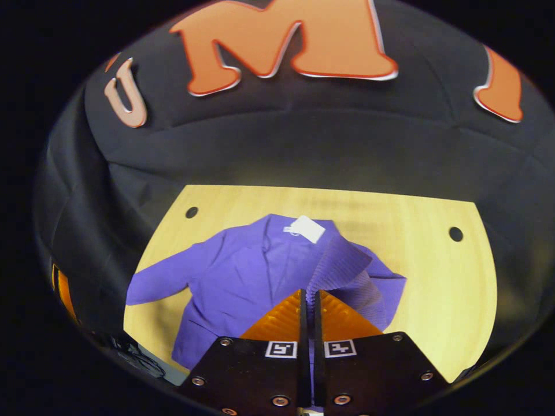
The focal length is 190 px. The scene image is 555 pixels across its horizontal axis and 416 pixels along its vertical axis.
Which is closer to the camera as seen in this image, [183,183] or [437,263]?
[437,263]

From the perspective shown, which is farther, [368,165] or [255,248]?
[255,248]

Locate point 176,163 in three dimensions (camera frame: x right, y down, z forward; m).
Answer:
(-0.349, -0.171, 0.546)

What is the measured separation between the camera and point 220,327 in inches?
12.13

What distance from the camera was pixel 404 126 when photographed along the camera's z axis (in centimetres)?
24.7

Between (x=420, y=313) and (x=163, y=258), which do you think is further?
(x=163, y=258)

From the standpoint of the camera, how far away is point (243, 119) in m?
0.336

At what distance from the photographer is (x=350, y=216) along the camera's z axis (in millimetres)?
467

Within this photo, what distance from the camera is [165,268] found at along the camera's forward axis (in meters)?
0.443

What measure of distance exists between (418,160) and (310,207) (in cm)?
32.2

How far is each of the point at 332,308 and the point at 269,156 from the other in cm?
40.5

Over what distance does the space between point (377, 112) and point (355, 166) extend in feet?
0.580

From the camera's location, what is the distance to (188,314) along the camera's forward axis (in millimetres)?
335

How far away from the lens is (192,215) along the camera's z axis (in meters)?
0.589

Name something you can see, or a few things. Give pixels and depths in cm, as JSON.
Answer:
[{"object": "wooden table", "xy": [430, 277], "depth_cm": 29.3}, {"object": "white tag", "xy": [307, 229], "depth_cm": 45.8}, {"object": "purple jacket", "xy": [239, 277], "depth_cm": 39.1}]

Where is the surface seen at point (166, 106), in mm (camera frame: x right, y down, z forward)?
(-275, -270, 318)

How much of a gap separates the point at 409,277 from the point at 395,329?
14.2 centimetres

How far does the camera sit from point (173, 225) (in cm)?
57.8
